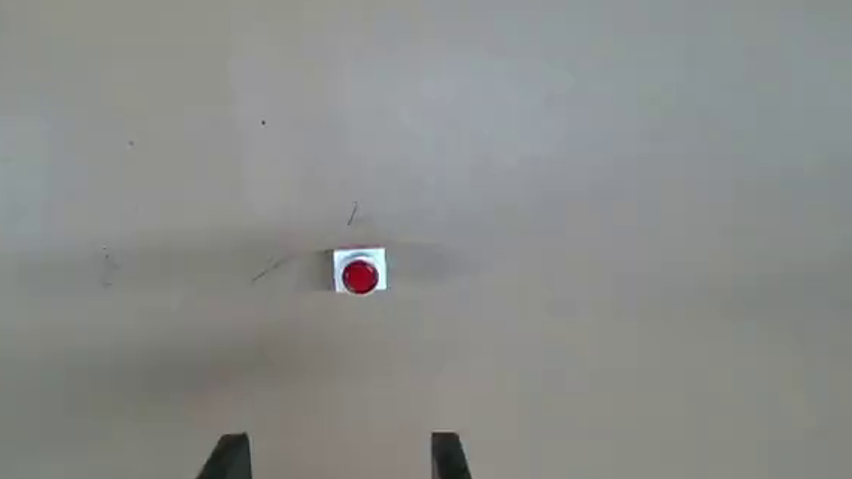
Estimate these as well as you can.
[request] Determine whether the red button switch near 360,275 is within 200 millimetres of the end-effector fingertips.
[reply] no
